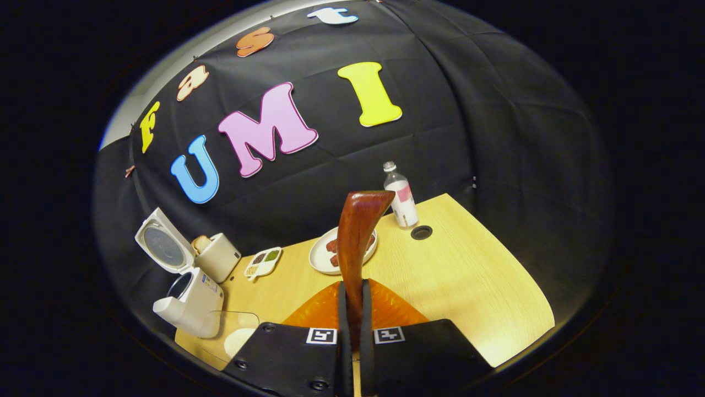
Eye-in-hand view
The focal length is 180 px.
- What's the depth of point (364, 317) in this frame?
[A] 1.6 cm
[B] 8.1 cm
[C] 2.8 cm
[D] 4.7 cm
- B
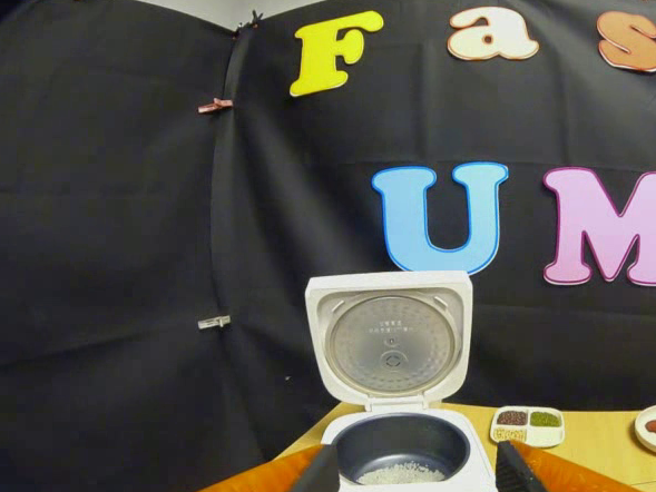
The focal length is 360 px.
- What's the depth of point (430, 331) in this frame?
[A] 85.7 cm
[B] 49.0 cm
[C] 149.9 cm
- B
